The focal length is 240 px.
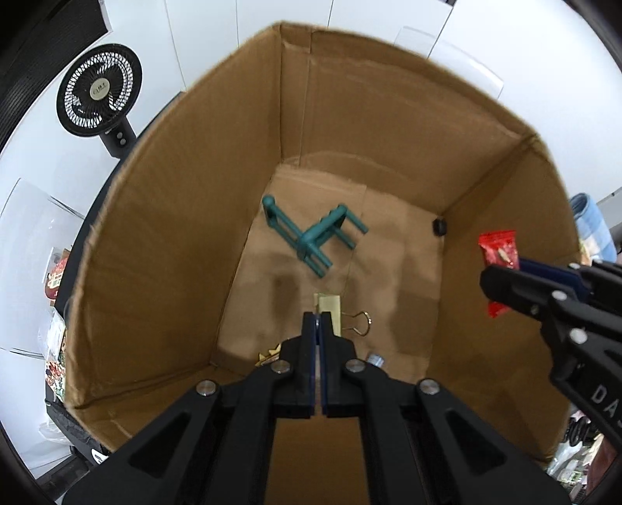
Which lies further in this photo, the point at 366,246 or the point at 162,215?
the point at 366,246

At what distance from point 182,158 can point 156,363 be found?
13.5 centimetres

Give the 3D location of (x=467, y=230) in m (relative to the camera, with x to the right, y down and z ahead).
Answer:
(0.194, -0.033, 0.258)

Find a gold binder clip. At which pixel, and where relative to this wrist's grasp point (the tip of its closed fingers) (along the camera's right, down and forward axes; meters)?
(332,307), offset (0.010, -0.005, 0.007)

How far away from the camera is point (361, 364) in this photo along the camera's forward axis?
0.082 metres

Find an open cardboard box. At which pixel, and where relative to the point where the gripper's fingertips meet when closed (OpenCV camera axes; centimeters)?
(163, 216), offset (-8.3, -5.7, -2.0)

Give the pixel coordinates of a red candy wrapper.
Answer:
(499, 248)

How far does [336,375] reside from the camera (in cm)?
8.0

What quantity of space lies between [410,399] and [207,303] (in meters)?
0.192

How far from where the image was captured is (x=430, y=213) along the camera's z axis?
329 mm

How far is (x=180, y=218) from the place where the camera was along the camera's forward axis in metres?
0.130

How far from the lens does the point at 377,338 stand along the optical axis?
0.891 ft

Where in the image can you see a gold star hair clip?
(268, 356)

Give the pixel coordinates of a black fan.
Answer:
(97, 88)

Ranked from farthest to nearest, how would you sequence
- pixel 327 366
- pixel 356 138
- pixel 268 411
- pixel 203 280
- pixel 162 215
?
pixel 356 138 → pixel 203 280 → pixel 162 215 → pixel 327 366 → pixel 268 411

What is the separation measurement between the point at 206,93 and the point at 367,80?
0.151 metres

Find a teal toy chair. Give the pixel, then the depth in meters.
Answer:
(311, 236), 0.227 meters

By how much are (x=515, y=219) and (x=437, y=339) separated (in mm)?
177

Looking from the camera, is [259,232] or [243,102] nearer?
[243,102]

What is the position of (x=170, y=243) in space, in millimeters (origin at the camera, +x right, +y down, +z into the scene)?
(-87, -8, 124)

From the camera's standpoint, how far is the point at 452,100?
0.530 ft

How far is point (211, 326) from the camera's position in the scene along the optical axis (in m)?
0.227

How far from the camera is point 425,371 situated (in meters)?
0.265
